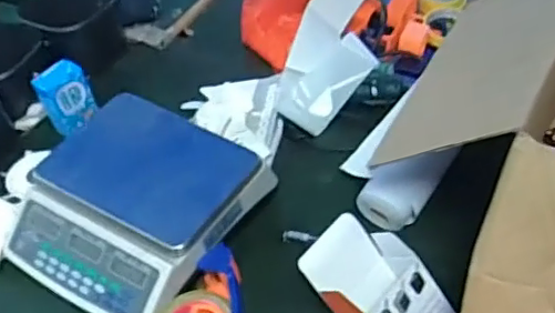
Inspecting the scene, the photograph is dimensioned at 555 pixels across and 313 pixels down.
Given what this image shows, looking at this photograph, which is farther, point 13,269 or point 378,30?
point 378,30

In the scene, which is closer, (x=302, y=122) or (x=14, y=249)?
(x=14, y=249)

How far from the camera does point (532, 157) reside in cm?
56.4

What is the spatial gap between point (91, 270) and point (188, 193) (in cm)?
15.5

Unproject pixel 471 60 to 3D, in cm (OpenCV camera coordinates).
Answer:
(25.3, -12.5, 81.4)

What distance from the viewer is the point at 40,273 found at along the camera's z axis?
0.857 metres

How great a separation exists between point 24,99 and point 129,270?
439mm

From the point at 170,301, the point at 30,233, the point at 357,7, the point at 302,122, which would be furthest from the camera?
the point at 357,7

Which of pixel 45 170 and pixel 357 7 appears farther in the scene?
pixel 357 7

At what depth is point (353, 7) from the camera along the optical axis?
3.655 feet

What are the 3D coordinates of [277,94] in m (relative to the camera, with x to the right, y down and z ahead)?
(0.003, -0.096, 1.030)

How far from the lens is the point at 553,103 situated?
2.843 ft

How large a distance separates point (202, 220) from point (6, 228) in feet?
0.988

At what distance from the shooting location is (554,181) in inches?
21.95

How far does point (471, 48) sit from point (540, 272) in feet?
1.189

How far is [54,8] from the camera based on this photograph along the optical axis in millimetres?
1261

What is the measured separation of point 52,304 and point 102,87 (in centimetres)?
42.3

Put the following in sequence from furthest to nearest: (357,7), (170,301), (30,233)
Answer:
(357,7), (30,233), (170,301)

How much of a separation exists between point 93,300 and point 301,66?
47.2 centimetres

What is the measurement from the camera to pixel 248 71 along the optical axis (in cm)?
114.3

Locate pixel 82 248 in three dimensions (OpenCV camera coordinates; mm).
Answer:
(-245, 118, 833)

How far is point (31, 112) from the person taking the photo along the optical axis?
1.111 m

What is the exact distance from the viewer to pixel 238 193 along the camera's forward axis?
0.846m
